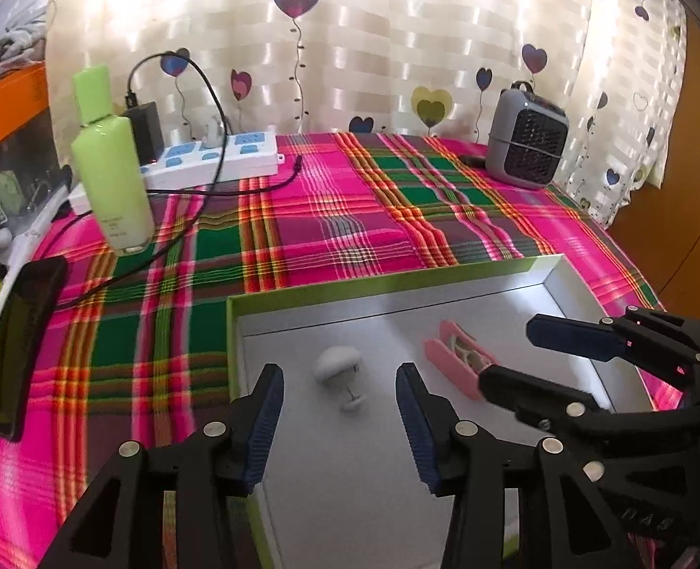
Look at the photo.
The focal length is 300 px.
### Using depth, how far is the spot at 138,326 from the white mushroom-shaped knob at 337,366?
0.13 m

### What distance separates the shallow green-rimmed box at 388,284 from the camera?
0.16 m

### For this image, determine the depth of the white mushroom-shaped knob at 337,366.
0.13 m

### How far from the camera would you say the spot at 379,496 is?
0.11 m

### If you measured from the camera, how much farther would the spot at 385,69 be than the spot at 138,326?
0.21 m

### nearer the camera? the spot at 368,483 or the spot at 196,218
The spot at 368,483

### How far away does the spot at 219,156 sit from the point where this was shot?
0.27 m

